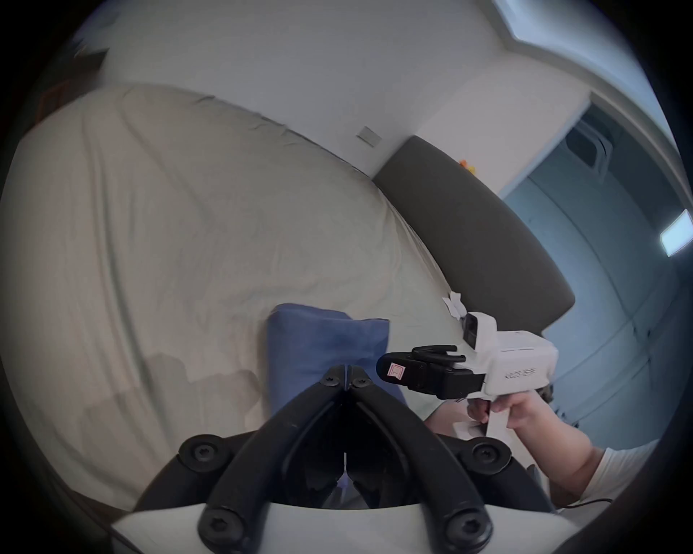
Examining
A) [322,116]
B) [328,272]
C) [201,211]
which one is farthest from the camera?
[322,116]

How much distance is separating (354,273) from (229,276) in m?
0.282

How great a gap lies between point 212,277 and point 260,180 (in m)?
0.333

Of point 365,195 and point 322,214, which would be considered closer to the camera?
point 322,214

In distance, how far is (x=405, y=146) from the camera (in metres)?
1.299

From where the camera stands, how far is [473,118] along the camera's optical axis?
0.947 meters

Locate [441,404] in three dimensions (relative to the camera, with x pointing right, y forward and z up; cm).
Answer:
(21.0, 36.9, -28.1)

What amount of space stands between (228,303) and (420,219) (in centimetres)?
116.4

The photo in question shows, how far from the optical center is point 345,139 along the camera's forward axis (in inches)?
48.02

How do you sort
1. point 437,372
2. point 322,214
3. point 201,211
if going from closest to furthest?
point 437,372 → point 201,211 → point 322,214

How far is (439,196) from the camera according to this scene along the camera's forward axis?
1.070 meters

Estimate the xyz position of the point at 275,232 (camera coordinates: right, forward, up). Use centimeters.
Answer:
(-13.8, 37.9, 9.0)

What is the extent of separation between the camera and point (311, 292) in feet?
1.132

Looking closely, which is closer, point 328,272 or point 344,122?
point 328,272

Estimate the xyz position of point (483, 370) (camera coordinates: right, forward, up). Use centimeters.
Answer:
(14.8, 17.7, -10.1)

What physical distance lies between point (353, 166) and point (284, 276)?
4.559 ft

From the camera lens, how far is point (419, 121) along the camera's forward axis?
1.201m

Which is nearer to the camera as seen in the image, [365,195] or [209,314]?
[209,314]

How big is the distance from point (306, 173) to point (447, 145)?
1.073 metres

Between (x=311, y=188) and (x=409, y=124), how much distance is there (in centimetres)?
119.7

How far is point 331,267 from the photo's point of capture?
42.5 centimetres

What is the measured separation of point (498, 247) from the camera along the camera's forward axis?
2.616 feet

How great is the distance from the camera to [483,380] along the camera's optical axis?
175 mm
